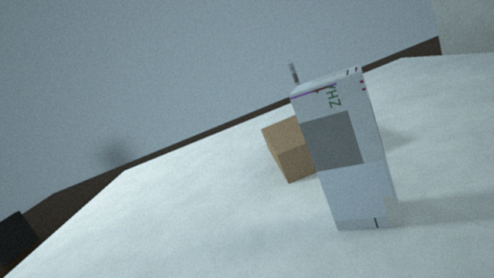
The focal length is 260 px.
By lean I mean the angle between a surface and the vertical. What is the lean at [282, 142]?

Roughly 90 degrees

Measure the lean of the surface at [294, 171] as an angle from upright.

Roughly 0 degrees

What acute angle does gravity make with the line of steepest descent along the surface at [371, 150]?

Roughly 0 degrees

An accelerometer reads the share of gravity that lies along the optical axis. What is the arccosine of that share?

Roughly 75 degrees

